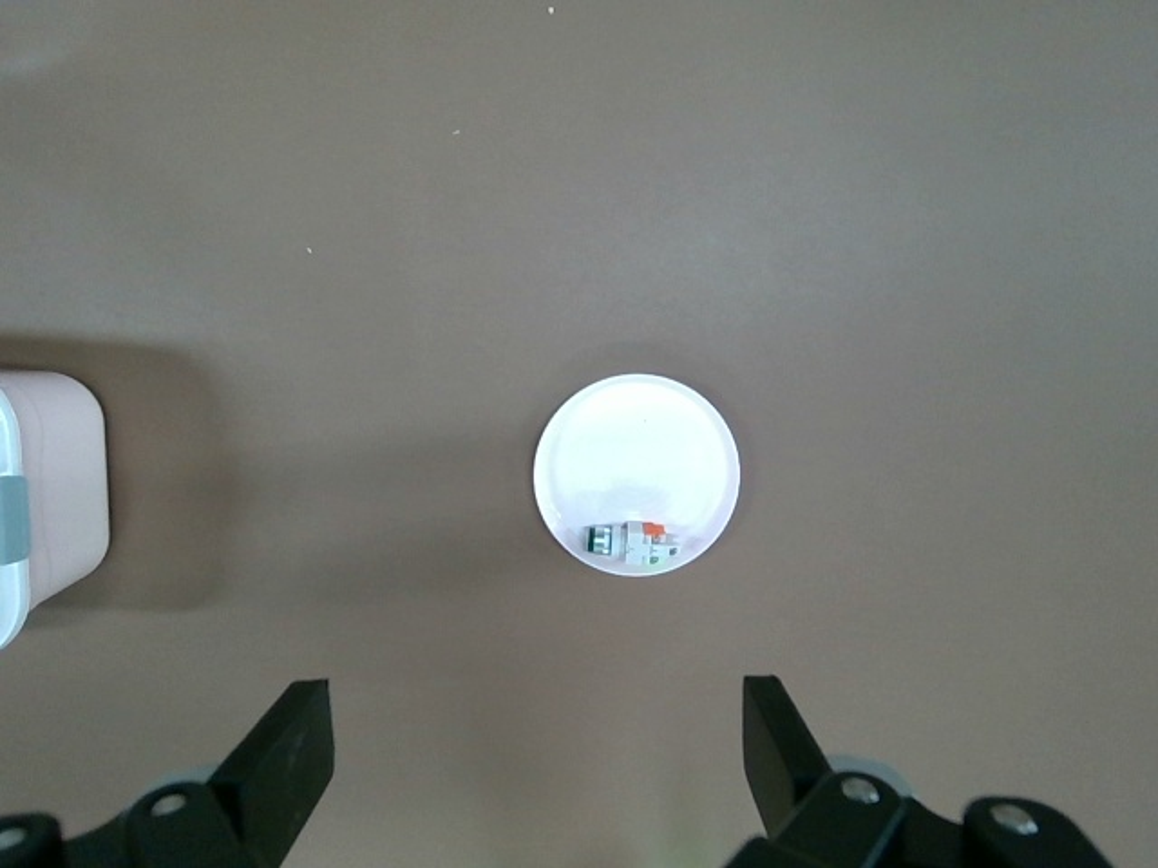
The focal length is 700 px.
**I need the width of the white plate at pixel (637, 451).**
approx. 185 millimeters

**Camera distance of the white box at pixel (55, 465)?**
approx. 567 millimeters

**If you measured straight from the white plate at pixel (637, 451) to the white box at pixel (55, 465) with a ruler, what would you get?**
approx. 487 millimeters

